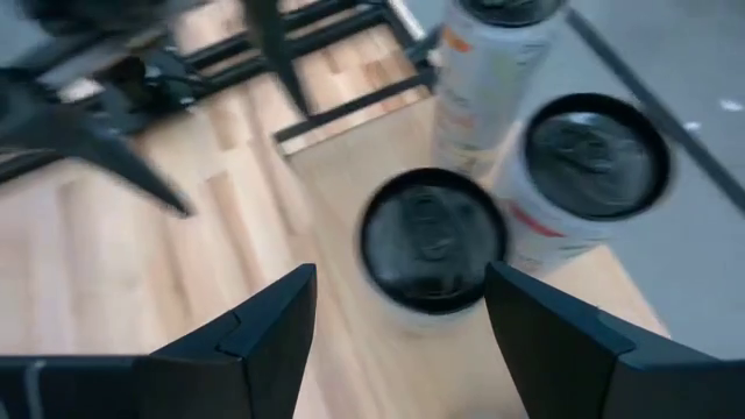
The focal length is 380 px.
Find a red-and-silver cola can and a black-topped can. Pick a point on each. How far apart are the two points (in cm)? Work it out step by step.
Red-and-silver cola can: pixel (586, 168), depth ~ 14.0 cm
Black-topped can: pixel (433, 231), depth ~ 13.4 cm
Gap across the image ~ 6.2 cm
Depth gap = 14.0 - 13.4 = 0.6 cm
Straight-line distance = sqrt(gap across the image**2 + depth gap**2) = sqrt(6.2**2 + 0.6**2) = 6.2 cm
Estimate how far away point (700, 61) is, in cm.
145.9
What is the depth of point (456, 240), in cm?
13.2
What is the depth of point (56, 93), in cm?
16.9
